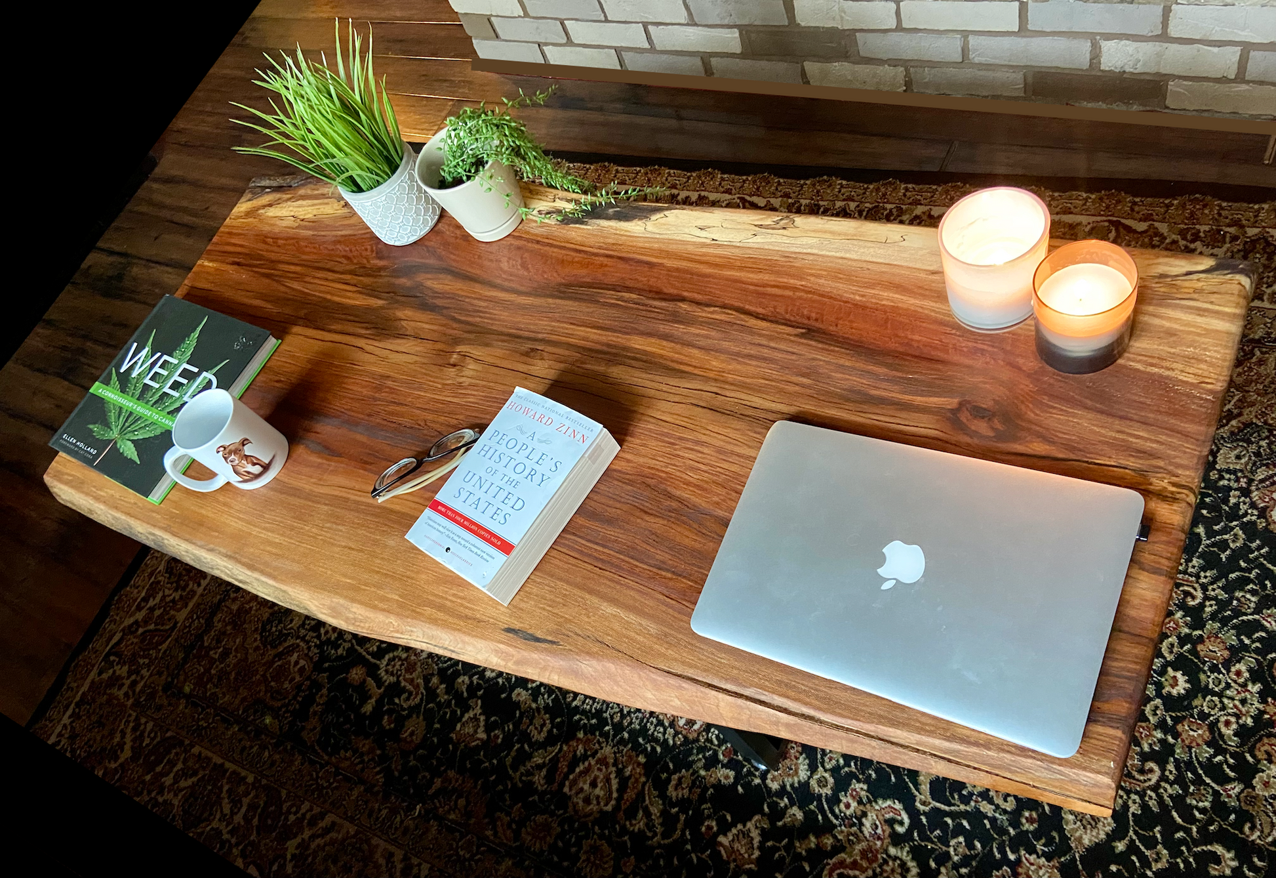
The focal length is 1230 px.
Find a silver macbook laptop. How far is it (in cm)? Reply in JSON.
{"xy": [925, 578], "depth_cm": 101.2}
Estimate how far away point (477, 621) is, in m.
1.139
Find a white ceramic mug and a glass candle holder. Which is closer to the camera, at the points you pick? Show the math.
White ceramic mug: at (225, 443), depth ~ 124.1 cm
Glass candle holder: at (993, 255), depth ~ 112.0 cm
Compare the depths: 112.0 < 124.1
Closer to the camera: glass candle holder
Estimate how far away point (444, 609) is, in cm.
115.3
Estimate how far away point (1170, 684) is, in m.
1.381
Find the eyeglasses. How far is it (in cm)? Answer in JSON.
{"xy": [411, 464], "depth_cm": 123.0}
